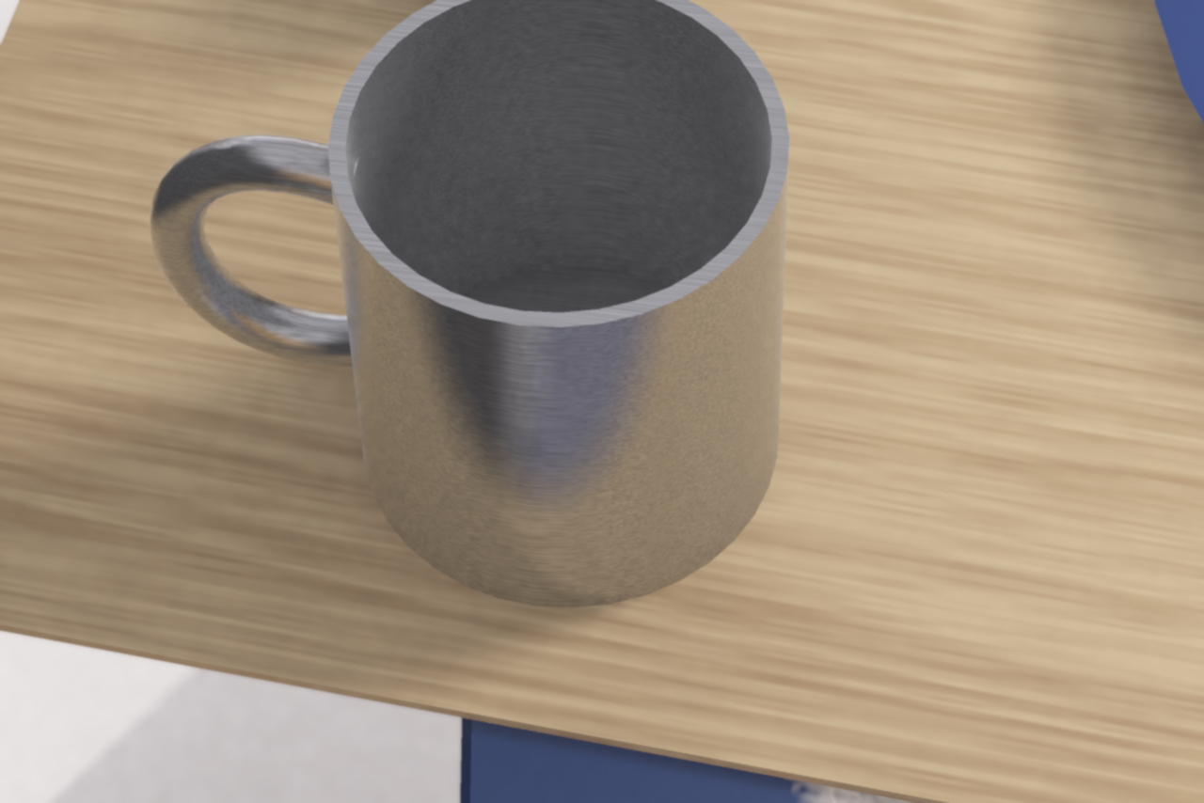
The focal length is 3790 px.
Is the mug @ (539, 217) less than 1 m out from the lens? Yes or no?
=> yes
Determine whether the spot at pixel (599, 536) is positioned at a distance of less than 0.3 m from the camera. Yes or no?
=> no
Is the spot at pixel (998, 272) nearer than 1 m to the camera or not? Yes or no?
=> yes
